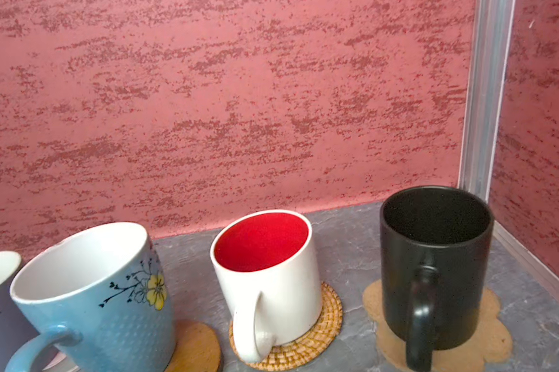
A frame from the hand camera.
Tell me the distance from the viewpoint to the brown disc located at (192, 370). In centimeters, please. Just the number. 26.4
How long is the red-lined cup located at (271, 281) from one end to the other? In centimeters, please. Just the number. 11.2
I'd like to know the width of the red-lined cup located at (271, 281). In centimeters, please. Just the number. 7.6
